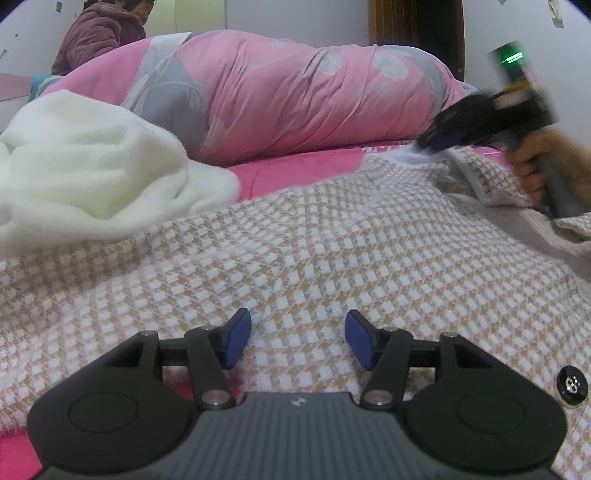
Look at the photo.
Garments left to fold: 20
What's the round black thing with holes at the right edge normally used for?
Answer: It's a button, used for fastening clothing.
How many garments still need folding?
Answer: 20 garments
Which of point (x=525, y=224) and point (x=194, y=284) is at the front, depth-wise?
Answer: Point (x=194, y=284).
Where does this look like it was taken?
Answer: It looks like a bedroom, looking across a bed.
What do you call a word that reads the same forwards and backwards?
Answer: A palindrome
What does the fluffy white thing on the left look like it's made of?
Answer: Soft fleece or plush fabric
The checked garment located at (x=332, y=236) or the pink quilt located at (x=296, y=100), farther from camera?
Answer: The pink quilt.
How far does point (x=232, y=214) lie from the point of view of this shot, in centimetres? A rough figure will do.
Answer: About 26 cm.
